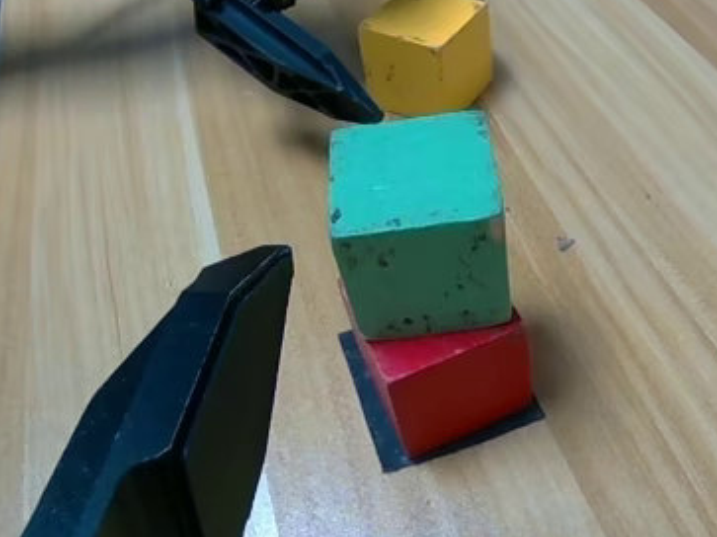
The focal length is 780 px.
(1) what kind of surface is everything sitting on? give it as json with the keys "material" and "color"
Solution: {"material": "wood or wood-look", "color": "light brown"}
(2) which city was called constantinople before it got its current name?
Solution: istanbul was formerly called constantinople.
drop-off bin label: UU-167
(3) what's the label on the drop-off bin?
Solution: the drop-off bin's label is UU-167.
(4) is the green block seen at 421,230 closer than 20 inches to the camera
Yes or no?
Solution: yes
(5) How far do you reckon the spot at 265,279 is from the red block seen at 455,383 in inches? Tell me briefly.
Solution: Around 4 inches.
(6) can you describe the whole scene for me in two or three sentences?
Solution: a green block is stacked on top of a red block, which sits on a dark square patch on a light wood-grain surface. a yellow block is behind them, and the dark fingers of a gripper reach in from the left and the top.
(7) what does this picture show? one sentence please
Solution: it shows a green block stacked on a red one, with a yellow block behind them and a dark gripper's fingers nearby on a wood-grain surface.
